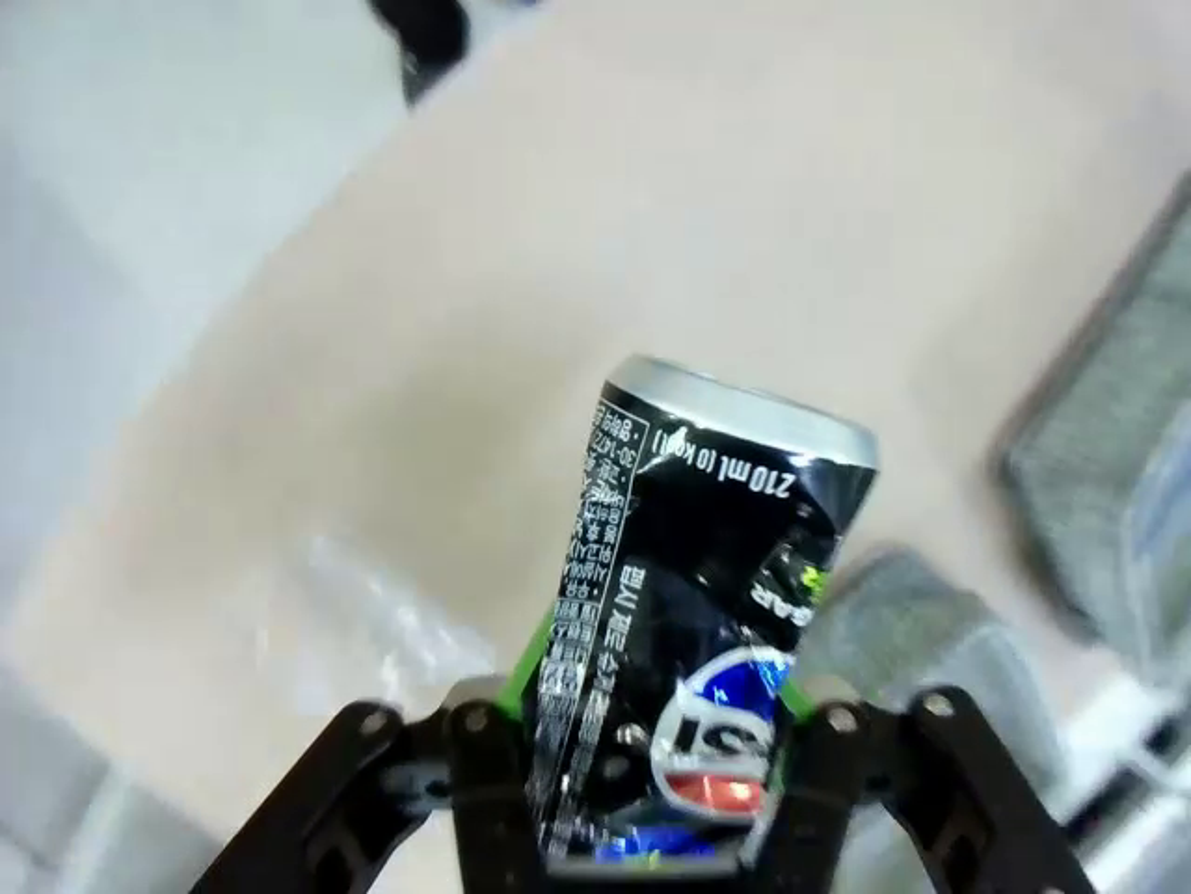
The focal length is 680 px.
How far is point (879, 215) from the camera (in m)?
0.257
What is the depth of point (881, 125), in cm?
24.4
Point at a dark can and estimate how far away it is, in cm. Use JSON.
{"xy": [726, 492], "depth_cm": 10.0}
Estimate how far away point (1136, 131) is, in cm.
26.6
